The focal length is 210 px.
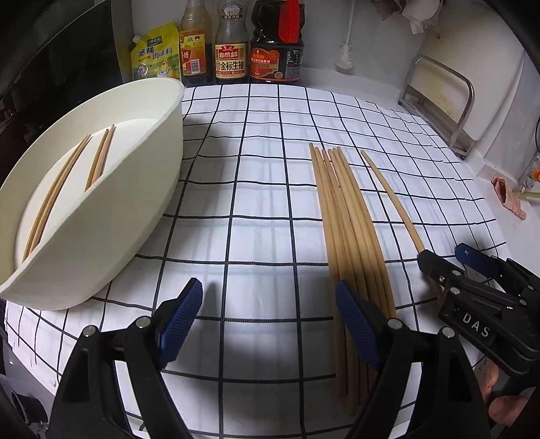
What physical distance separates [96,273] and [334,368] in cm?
15.7

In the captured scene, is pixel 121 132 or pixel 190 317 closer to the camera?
pixel 190 317

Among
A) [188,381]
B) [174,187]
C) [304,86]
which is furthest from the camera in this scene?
[304,86]

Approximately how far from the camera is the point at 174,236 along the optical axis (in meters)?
0.146

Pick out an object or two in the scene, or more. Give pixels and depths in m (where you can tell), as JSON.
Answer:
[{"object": "yellow seasoning pouch", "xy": [155, 54]}, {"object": "metal rack", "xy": [442, 101]}, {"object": "cream oval basin", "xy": [148, 188], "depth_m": 0.109}]

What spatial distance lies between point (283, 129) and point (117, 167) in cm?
20.9

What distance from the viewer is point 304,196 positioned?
17.6 centimetres

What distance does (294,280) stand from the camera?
0.133 m

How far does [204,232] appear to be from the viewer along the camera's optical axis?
0.493ft

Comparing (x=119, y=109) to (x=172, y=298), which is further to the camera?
(x=119, y=109)

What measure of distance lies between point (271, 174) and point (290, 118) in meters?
0.123

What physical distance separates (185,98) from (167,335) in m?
0.343

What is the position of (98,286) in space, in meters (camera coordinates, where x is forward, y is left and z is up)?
(0.098, 0.114, -0.040)

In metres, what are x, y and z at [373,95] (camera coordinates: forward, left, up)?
(0.388, -0.257, 0.324)

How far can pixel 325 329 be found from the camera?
4.52 inches

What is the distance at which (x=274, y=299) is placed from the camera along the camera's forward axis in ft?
0.412

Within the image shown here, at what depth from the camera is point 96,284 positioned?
0.312 feet

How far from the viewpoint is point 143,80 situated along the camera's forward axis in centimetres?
16.9
